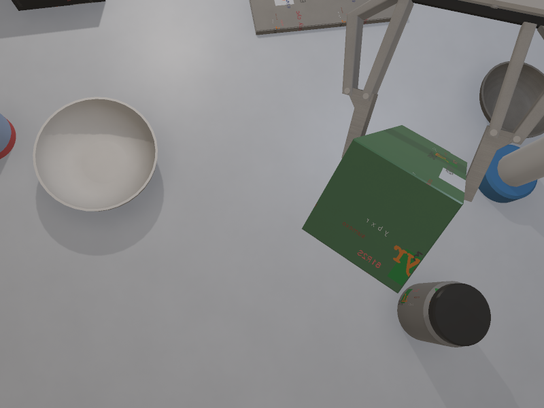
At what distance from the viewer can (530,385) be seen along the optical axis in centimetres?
61.2

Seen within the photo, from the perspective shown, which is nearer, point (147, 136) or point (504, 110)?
point (504, 110)

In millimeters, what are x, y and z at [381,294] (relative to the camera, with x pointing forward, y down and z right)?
(613, 126, 151)

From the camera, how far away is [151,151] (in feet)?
1.938

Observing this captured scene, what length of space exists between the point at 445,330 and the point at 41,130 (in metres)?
0.546

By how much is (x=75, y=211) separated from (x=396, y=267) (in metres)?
0.468

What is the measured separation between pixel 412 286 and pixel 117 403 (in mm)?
409

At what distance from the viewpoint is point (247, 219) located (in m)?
0.613

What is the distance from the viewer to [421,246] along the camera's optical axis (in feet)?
0.828

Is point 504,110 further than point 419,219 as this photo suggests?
Yes

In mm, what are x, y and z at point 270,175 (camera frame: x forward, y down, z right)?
(630, -40, -2)

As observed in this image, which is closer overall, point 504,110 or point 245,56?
point 504,110

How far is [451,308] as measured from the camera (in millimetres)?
513

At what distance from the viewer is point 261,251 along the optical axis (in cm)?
60.6

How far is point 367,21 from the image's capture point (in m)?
0.693

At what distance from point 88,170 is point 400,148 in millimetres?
446

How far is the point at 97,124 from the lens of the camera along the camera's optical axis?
1.983 ft
